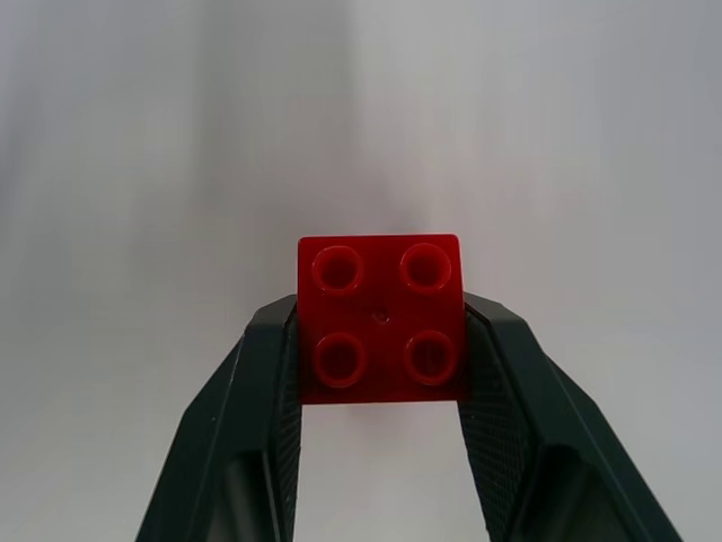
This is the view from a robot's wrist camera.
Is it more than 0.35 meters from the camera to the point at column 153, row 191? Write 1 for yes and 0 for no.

0

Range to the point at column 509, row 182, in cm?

14.4 centimeters.

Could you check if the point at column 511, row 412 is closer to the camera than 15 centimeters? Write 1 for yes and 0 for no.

1

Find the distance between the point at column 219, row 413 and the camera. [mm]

62 millimeters.

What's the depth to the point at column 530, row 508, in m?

0.063 meters.

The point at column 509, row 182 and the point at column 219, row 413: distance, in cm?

11.8 centimeters.

